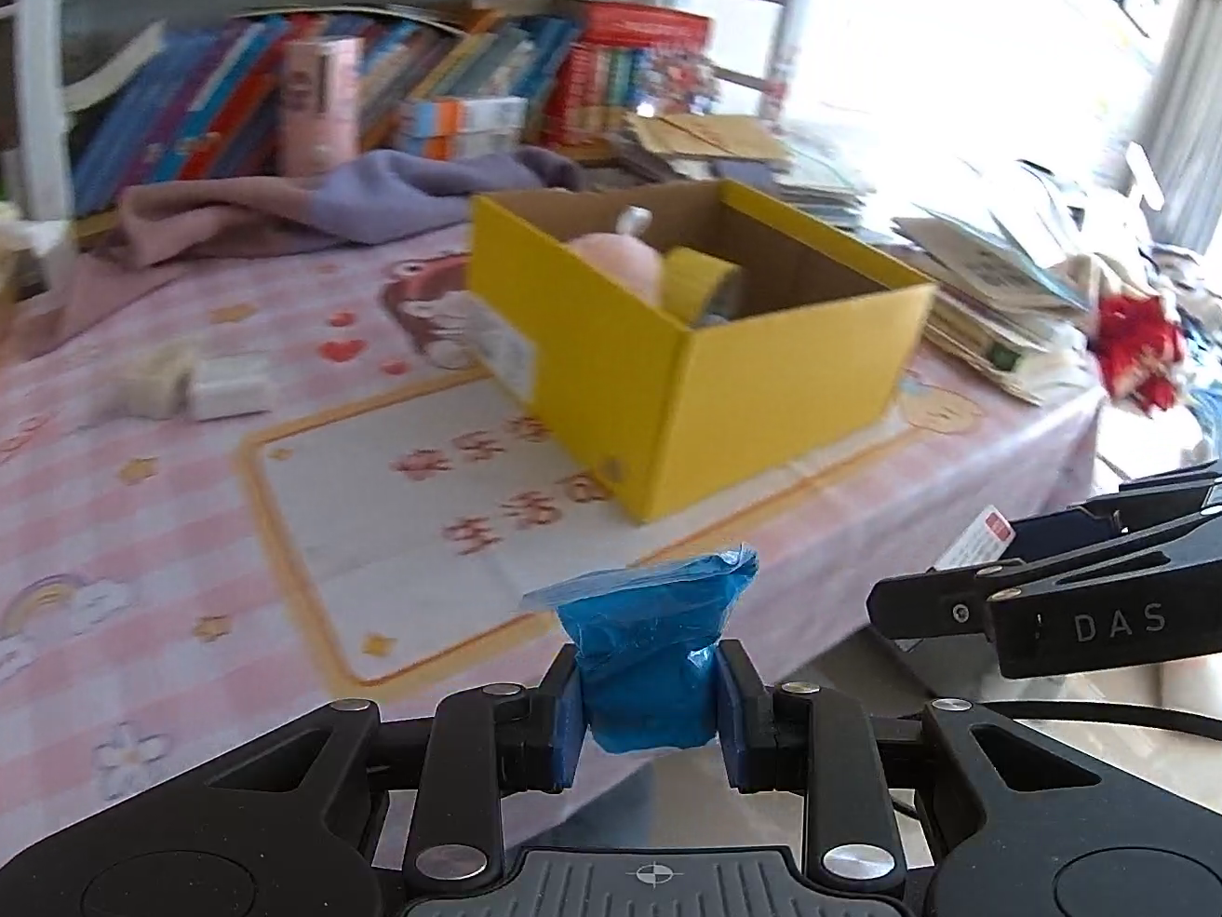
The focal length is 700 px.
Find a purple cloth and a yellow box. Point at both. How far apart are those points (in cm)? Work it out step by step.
Purple cloth: at (383, 195), depth ≈ 59.0 cm
Yellow box: at (667, 409), depth ≈ 33.1 cm
Offset across the image ≈ 36.4 cm
Depth offset = 59.0 − 33.1 = 25.9 cm
Straight-line distance = √(offset across the image² + depth offset²) = √(36.4² + 25.9²) = 44.7 cm
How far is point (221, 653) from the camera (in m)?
0.263
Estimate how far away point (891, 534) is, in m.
0.462
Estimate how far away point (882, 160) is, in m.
1.339
